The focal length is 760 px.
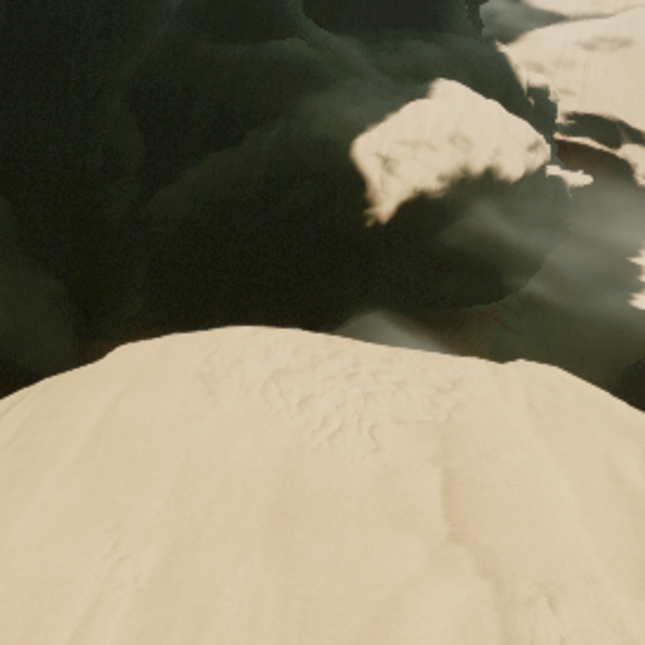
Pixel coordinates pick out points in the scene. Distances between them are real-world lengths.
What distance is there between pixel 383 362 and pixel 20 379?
60.8 ft

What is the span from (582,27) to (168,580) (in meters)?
72.9

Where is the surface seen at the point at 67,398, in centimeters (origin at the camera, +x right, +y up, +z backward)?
(-344, -99, -998)

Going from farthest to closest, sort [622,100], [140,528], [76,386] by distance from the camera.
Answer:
1. [622,100]
2. [76,386]
3. [140,528]

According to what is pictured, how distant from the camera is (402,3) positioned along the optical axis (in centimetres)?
4660

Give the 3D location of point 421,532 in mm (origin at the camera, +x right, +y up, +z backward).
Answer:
(809, -1836, -7644)

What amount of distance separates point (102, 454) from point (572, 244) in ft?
168

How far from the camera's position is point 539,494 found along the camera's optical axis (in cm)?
785

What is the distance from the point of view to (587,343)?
41.4 meters

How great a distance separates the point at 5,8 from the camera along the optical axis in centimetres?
2815

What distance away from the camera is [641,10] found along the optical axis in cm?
6836

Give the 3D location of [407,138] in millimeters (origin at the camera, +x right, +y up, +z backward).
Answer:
(3094, 7147, -29139)

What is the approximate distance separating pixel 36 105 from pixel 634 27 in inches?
2190

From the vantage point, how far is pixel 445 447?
873 centimetres

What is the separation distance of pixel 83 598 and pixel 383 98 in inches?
1158

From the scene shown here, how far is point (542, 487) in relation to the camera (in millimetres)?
7936

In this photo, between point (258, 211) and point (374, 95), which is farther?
point (374, 95)

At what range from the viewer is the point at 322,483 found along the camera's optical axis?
8082 millimetres

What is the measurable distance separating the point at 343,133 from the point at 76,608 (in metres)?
25.4

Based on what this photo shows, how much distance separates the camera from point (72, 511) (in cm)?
780

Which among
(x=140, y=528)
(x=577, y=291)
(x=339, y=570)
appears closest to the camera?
(x=339, y=570)

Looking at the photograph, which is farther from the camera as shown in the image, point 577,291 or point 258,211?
point 577,291

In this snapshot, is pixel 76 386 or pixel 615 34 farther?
pixel 615 34
